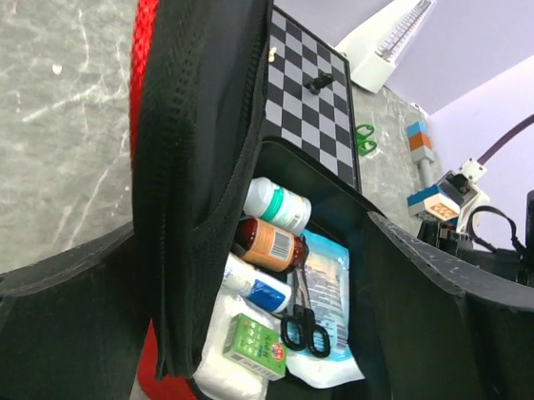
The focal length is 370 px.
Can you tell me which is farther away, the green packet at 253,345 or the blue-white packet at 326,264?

The blue-white packet.

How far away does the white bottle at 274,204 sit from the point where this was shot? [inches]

15.7 inches.

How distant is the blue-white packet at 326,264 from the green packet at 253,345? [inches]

6.3 inches.

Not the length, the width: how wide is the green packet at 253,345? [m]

0.038 metres.

